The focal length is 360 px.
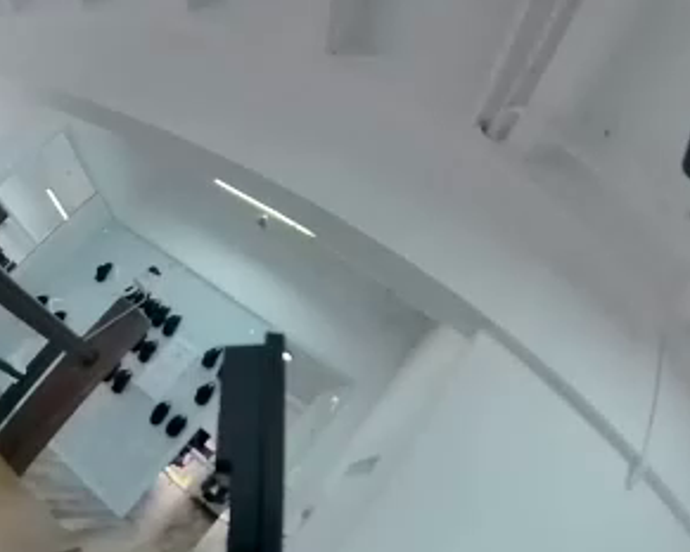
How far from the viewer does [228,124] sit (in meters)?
2.126

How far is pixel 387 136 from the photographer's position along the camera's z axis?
225.4cm

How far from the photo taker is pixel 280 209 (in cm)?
207.6

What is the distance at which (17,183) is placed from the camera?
135.10 inches

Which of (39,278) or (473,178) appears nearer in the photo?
(473,178)

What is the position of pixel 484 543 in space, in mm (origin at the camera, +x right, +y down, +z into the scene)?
(591, 932, 1110)

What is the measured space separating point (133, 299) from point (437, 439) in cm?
348.7

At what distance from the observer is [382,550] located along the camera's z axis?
104.6cm

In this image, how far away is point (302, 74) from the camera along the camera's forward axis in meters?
2.461

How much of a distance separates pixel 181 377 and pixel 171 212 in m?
2.059

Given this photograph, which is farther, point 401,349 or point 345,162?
point 401,349

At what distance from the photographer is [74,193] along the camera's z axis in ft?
12.311

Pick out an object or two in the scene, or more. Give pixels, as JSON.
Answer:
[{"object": "thin dark slab", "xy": [250, 441]}]

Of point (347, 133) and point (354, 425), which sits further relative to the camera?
point (354, 425)

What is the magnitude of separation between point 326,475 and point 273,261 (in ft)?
7.610

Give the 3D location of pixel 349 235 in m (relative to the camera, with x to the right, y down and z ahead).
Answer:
(0.025, -0.204, 1.923)

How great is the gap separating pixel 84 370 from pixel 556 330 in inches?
88.34

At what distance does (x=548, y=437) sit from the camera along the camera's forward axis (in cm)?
144.2
